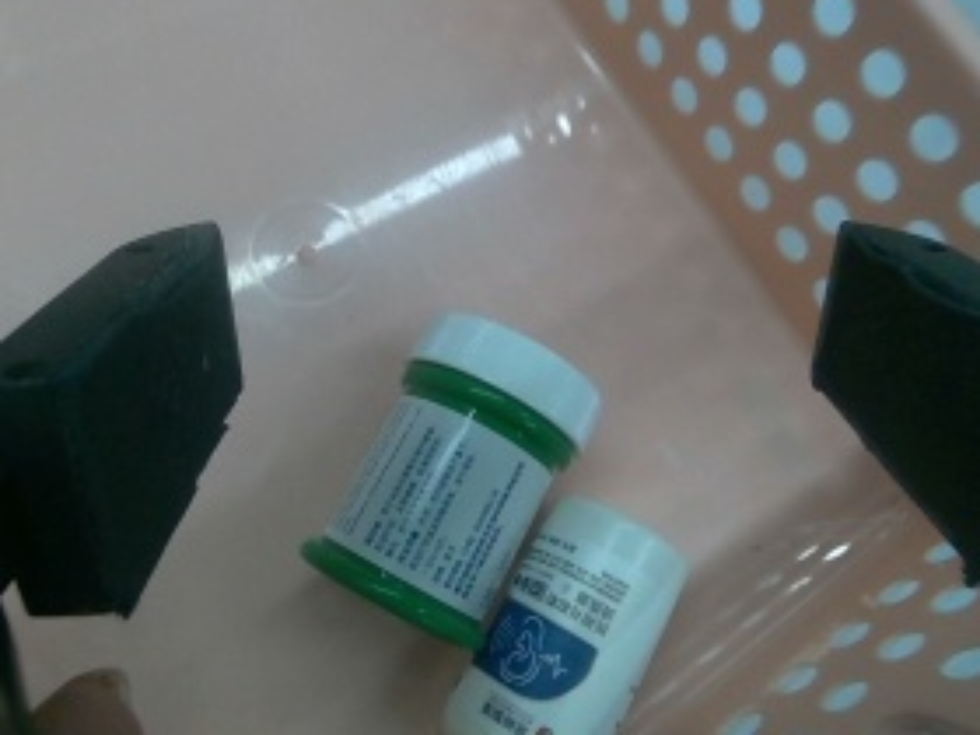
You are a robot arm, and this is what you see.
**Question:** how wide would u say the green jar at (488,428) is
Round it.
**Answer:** About 3 cm across.

